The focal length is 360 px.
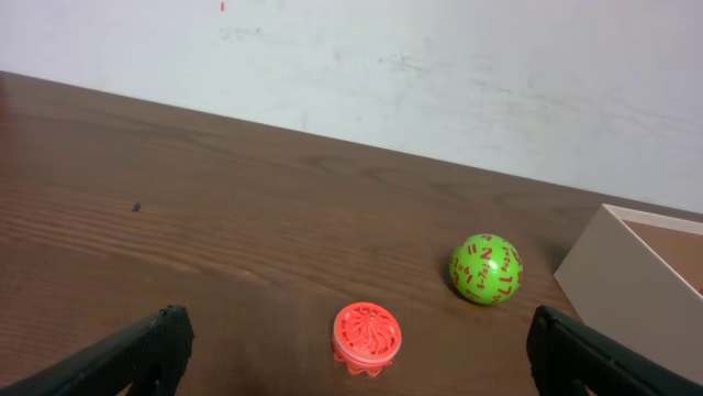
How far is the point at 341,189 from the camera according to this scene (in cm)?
47.5

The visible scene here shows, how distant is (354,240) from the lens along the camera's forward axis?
0.391 meters

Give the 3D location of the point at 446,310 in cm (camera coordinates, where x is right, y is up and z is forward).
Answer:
(8.6, -10.5, 33.4)

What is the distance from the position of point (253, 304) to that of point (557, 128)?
547 millimetres

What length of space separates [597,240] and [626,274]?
4.9 cm

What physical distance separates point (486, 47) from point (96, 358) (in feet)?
1.860

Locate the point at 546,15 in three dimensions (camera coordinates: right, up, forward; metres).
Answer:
(0.268, 0.255, 0.493)

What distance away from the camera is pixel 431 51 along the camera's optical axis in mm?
519

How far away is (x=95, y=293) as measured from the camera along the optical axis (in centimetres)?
27.1

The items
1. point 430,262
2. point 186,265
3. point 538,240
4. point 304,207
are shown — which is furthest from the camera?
point 538,240

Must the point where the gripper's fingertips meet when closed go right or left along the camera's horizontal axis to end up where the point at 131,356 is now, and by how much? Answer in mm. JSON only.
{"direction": "left", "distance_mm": 46}

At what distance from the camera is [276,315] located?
0.949ft

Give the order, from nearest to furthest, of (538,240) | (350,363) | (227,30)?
(350,363)
(538,240)
(227,30)

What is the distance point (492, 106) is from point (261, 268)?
0.438m

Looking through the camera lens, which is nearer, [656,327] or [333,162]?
[656,327]

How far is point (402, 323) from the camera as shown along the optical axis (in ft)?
1.013

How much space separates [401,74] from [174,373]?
0.518 meters

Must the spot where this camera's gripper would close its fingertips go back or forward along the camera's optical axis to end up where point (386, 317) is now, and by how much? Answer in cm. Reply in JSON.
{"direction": "forward", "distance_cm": 18.5}

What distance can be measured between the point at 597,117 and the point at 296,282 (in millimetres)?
551

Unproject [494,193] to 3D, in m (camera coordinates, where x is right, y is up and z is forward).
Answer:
(0.223, 0.009, 0.565)

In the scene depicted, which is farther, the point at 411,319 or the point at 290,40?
the point at 290,40

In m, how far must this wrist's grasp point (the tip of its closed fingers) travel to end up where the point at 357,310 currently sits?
0.192

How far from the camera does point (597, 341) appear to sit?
0.073 metres

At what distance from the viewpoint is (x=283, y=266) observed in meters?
0.336

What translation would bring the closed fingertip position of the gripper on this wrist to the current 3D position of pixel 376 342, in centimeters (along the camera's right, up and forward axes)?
(1.7, -7.1, 16.5)

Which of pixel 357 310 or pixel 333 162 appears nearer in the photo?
pixel 357 310

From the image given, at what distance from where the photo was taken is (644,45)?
513mm
